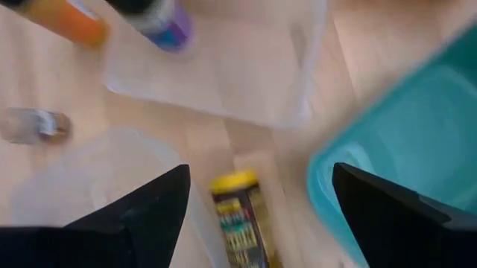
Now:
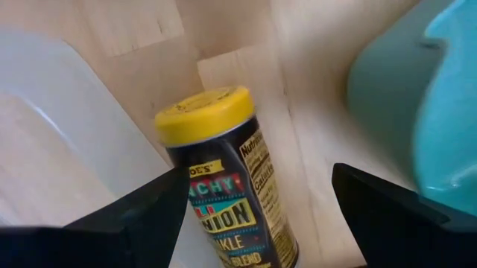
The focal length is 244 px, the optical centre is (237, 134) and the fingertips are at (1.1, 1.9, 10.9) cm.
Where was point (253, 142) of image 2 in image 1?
[255, 193]
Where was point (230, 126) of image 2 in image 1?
[245, 185]
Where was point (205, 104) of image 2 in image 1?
[233, 173]
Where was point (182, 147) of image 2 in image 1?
[221, 191]
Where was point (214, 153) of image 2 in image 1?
[235, 196]
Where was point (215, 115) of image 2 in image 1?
[238, 177]
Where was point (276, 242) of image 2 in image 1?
[270, 261]
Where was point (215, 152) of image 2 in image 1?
[235, 195]
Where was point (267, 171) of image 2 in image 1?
[263, 214]
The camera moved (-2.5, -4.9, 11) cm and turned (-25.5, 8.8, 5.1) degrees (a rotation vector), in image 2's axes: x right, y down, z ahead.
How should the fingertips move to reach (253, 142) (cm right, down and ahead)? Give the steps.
Match in image 1: (255, 193)
Lens distortion: small
Without the rotation = (255, 193) rotated by (25.5, -8.8, -5.1) degrees = (217, 82)
Disparity in y = 82 - 142 = -60 px
Pixels from centre = 82 - 134 = -52 px
Depth = (focal length · move down - pixels from centre · move ahead) / disparity = (244 · (-4.9) - (-52) · 11) / (-60) = (-1195.6 - (-572)) / (-60) = -623.6 / (-60) = 10.4 cm
Right of the camera = (x - centre x) · depth / focal length = (253 - 237) · 10.4 / 244 = 0.7 cm
Down from the camera = (y - centre y) · depth / focal length = (142 - 134) · 10.4 / 244 = 0.3 cm
From the fingertips = (right, down, depth) - fingertips = (0.7, 0.3, 10.4) - (1.1, 1.9, 10.9) = (-0.4, -1.6, -0.5) cm
Between the fingers? maybe
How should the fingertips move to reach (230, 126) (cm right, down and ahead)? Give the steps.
Match in image 1: (245, 185)
Lens distortion: small
Without the rotation = (245, 185) rotated by (25.5, -8.8, -5.1) degrees = (206, 75)
Disparity in y = 75 - 126 = -51 px
Pixels from centre = 75 - 134 = -59 px
Depth = (focal length · move down - pixels from centre · move ahead) / disparity = (244 · (-4.9) - (-59) · 11) / (-51) = (-1195.6 - (-649)) / (-51) = -546.6 / (-51) = 10.7 cm
Right of the camera = (x - centre x) · depth / focal length = (230 - 237) · 10.7 / 244 = -0.3 cm
Down from the camera = (y - centre y) · depth / focal length = (126 - 134) · 10.7 / 244 = -0.4 cm
From the fingertips = (right, down, depth) - fingertips = (-0.3, -0.4, 10.7) - (1.1, 1.9, 10.9) = (-1.4, -2.3, -0.2) cm
Between the fingers? no
